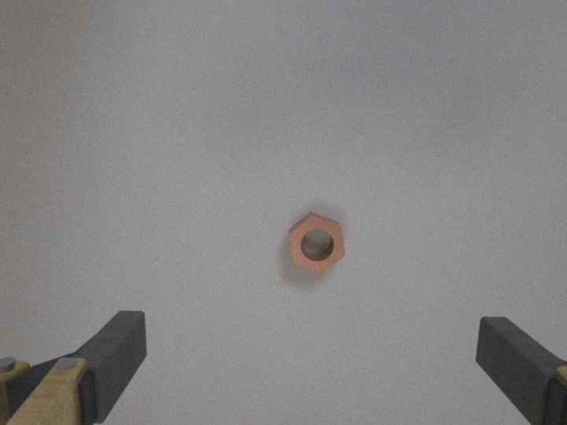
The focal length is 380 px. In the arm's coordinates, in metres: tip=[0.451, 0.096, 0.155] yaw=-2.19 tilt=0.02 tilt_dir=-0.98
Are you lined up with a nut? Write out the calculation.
Nut: pixel (322, 257)
Spot straight below the gripper: (297, 251)
Offset right in the image ≈ 0.016 m
Offset up in the image ≈ -0.006 m
Image right, in the arm's axes = (cos(yaw), sin(yaw)) = (cos(-2.19), sin(-2.19)) = (-0.580, -0.814)
Image up, in the arm's axes = (-sin(yaw), cos(yaw)) = (0.814, -0.580)
Move = offset right * image right + offset up * image up = 0.016 * (-0.580, -0.814) + (-0.006) * (0.814, -0.580) = (-0.014, -0.010) m
Goal = tip + move = (0.451, 0.096) + (-0.014, -0.010) = (0.437, 0.086) m
Distance to move = sqrt((-0.014)^2 + (-0.010)^2) = 0.017 m
Lined up (within 0.02 m)? 0.017 < 0.02, so yes
